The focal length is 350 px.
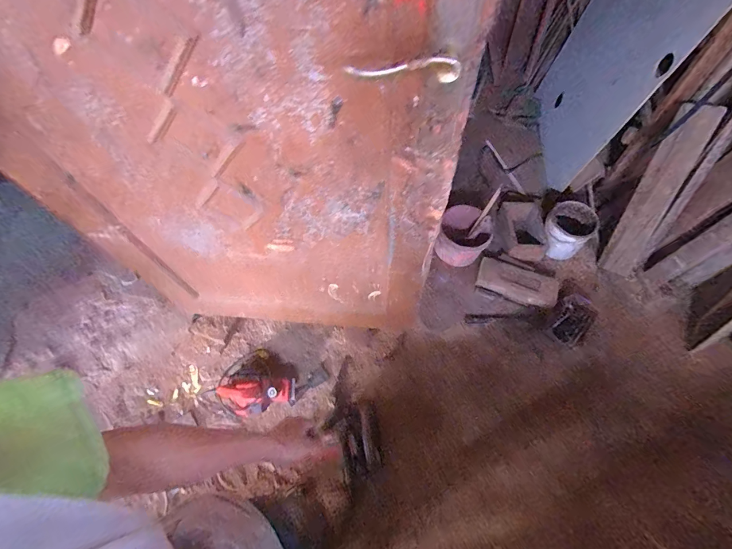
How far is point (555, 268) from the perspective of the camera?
147.9 centimetres

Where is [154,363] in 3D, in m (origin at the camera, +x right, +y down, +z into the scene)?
(-0.761, 0.319, 1.273)

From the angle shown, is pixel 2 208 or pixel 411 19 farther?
pixel 2 208

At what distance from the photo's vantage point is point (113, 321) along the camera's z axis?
4.101 ft

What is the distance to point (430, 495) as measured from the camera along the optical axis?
114.1 centimetres

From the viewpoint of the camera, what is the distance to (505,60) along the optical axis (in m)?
1.701

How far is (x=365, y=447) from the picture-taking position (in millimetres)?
1219

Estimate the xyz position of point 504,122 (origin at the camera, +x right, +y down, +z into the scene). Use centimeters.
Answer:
(72.7, -79.6, 185.6)

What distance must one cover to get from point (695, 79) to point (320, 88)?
1360 mm

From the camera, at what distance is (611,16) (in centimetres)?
146.9

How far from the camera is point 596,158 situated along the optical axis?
1.447 m

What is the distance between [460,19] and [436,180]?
23.7 cm

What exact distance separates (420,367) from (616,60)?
1.514m

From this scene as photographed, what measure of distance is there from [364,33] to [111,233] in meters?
0.737

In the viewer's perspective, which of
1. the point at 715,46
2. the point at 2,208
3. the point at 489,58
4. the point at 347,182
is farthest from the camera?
the point at 489,58

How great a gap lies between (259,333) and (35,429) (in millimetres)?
1062

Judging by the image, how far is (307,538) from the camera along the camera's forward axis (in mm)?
1071

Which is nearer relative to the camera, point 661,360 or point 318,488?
point 318,488

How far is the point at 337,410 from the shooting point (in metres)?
1.275

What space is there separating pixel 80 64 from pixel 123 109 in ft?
0.225

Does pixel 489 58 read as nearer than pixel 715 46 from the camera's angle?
No

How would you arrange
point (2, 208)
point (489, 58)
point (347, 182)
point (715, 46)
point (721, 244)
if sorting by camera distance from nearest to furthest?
point (347, 182) → point (715, 46) → point (721, 244) → point (2, 208) → point (489, 58)

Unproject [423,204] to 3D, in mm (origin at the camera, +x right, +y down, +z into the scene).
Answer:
(101, -123, 620)
